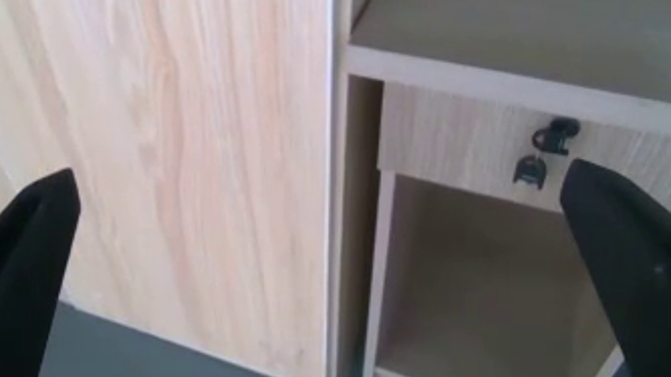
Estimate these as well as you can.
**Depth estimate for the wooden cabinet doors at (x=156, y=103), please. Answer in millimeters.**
630 millimeters

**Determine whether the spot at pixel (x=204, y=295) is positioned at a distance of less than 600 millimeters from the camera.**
No

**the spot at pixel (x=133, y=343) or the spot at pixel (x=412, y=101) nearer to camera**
The spot at pixel (x=412, y=101)

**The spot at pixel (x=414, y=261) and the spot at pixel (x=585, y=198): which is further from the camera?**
The spot at pixel (x=414, y=261)

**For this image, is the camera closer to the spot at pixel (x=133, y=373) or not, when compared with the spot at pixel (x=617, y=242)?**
No

